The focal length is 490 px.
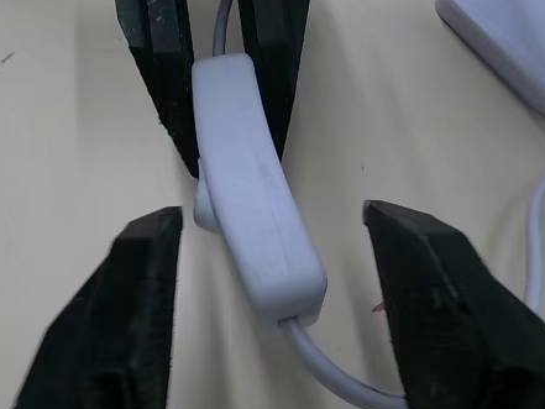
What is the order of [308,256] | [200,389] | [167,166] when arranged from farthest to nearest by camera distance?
[167,166]
[200,389]
[308,256]

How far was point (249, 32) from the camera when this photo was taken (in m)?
0.115

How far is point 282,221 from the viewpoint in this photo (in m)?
0.086

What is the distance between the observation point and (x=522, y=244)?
0.164 metres

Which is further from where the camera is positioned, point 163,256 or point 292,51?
point 292,51

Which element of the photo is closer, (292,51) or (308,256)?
(308,256)

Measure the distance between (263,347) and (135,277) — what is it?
70mm

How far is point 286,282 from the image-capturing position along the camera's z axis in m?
0.082

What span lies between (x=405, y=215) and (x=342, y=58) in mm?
107

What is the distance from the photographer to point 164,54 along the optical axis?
4.17 inches

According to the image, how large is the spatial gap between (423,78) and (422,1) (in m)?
0.041

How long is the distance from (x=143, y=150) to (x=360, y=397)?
4.07 inches

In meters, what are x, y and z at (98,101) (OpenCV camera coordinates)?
(-0.061, -0.036, 0.164)

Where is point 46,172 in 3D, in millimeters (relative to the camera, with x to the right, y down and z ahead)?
(-73, -10, 151)

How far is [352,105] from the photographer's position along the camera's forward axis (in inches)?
7.03

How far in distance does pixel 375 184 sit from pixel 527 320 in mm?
98

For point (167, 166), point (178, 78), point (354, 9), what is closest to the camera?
point (178, 78)

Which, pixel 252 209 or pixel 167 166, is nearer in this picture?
pixel 252 209

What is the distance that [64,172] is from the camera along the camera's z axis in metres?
0.152

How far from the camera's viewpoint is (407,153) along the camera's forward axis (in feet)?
0.568

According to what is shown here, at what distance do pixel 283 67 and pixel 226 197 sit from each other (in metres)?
0.040

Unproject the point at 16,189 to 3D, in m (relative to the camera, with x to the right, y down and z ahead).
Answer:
(-0.081, -0.005, 0.147)

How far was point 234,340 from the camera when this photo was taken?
0.456 feet
